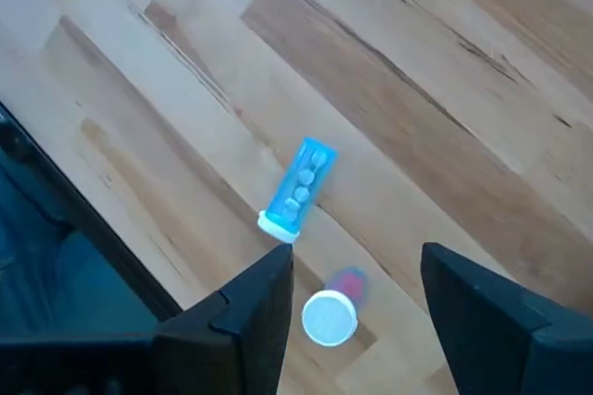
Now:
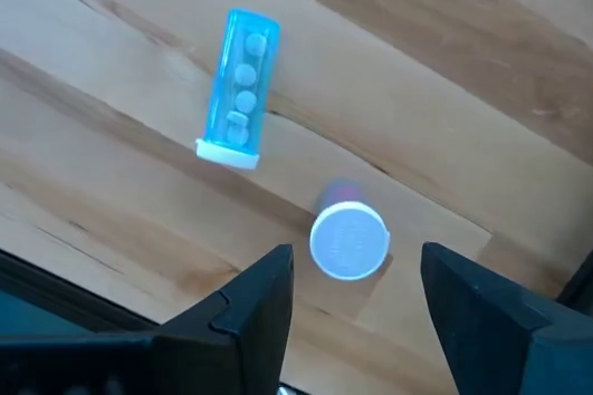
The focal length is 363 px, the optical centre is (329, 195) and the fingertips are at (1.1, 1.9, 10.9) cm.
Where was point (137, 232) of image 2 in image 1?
[207, 260]
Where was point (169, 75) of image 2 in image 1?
[258, 163]
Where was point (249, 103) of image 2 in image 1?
[303, 195]
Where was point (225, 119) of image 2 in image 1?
[283, 202]
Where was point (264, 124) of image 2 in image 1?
[309, 212]
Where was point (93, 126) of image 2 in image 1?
[202, 182]
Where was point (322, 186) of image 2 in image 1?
[337, 269]
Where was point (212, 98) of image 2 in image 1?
[279, 186]
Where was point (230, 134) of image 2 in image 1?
[284, 213]
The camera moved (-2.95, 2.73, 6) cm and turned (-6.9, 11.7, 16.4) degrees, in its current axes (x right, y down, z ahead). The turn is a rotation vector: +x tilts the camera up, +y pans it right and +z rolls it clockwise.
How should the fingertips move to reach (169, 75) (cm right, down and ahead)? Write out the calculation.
In image 1: (258, 163)
Lens distortion: small
Without the rotation = (258, 163) rotated by (6.9, -11.7, -16.4) degrees = (162, 150)
Parallax in y = 150 - 75 = 75 px
Pixels from centre = 150 - 195 = -45 px
Depth = (focal length * move down - pixels from centre * move ahead) / parallax = (363 * 2.73 - (-45) * 6) / 75 = (990.99 - (-270)) / 75 = 1260.99 / 75 = 16.8 cm
Right of the camera = (x - centre x) * depth / focal length = (169 - 329) * 16.8 / 363 = -7.4 cm
Down from the camera = (y - centre y) * depth / focal length = (75 - 195) * 16.8 / 363 = -5.6 cm
From the fingertips = (right, down, depth) - fingertips = (-7.4, -5.6, 16.8) - (1.1, 1.9, 10.9) = (-8.5, -7.5, 5.9) cm
Between the fingers? no
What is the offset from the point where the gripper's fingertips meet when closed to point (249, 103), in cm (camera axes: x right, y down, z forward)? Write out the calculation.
In image 1: (303, 195)
Lens distortion: small
Without the rotation = (303, 195) rotated by (6.9, -11.7, -16.4) degrees = (222, 169)
Parallax in y = 169 - 103 = 66 px
Pixels from centre = 169 - 195 = -26 px
Depth = (focal length * move down - pixels from centre * move ahead) / parallax = (363 * 2.73 - (-26) * 6) / 66 = (990.99 - (-156)) / 66 = 1146.99 / 66 = 17.4 cm
Right of the camera = (x - centre x) * depth / focal length = (249 - 329) * 17.4 / 363 = -3.8 cm
Down from the camera = (y - centre y) * depth / focal length = (103 - 195) * 17.4 / 363 = -4.4 cm
From the fingertips = (right, down, depth) - fingertips = (-3.8, -4.4, 17.4) - (1.1, 1.9, 10.9) = (-4.9, -6.3, 6.5) cm
Between the fingers? no
